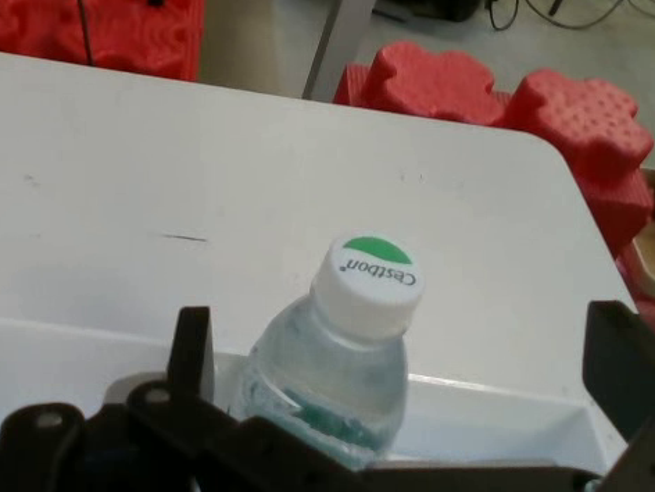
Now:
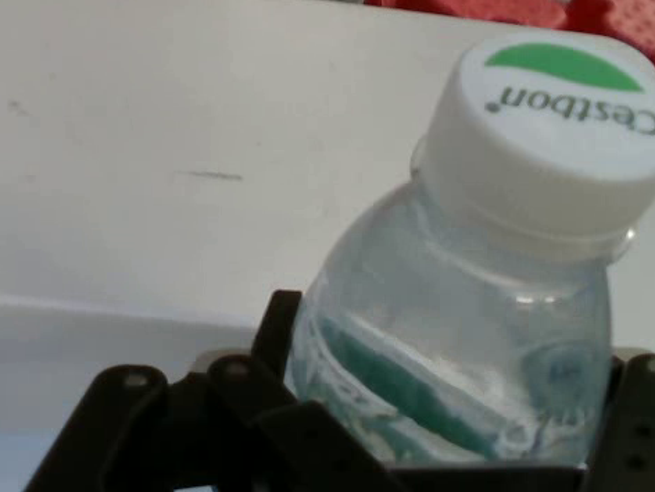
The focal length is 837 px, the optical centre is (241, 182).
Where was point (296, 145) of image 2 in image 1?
[252, 216]
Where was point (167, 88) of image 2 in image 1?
[151, 168]
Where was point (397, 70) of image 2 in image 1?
[342, 157]
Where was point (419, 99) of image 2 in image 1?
[357, 181]
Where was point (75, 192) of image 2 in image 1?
[73, 249]
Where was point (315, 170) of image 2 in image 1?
[265, 237]
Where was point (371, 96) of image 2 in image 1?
[317, 178]
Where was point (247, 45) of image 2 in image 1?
[220, 134]
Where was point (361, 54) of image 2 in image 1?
[313, 143]
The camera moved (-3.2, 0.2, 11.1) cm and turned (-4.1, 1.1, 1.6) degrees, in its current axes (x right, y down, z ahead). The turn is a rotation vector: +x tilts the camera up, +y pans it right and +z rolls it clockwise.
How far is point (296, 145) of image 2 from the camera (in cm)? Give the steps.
In image 1: (252, 216)
Lens distortion: small
Corrected for the turn = (252, 216) rotated by (4.1, -1.1, -1.6) degrees = (236, 156)
Parallax in x = 236 - 296 = -60 px
Pixels from centre = 236 - 241 = -5 px
Depth = (focal length * move right - pixels from centre * move ahead) / parallax = (837 * (-3.2) - (-5) * 11.1) / (-60) = (-2678.4 - (-55.5)) / (-60) = -2622.9 / (-60) = 43.7 cm
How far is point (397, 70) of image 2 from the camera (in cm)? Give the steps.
In image 1: (342, 157)
Lens distortion: small
Corrected for the turn = (342, 157) rotated by (4.1, -1.1, -1.6) degrees = (325, 94)
Parallax in x = 325 - 397 = -72 px
Pixels from centre = 325 - 241 = 84 px
Depth = (focal length * move right - pixels from centre * move ahead) / parallax = (837 * (-3.2) - 84 * 11.1) / (-72) = (-2678.4 - 932.4) / (-72) = -3610.8 / (-72) = 50.2 cm
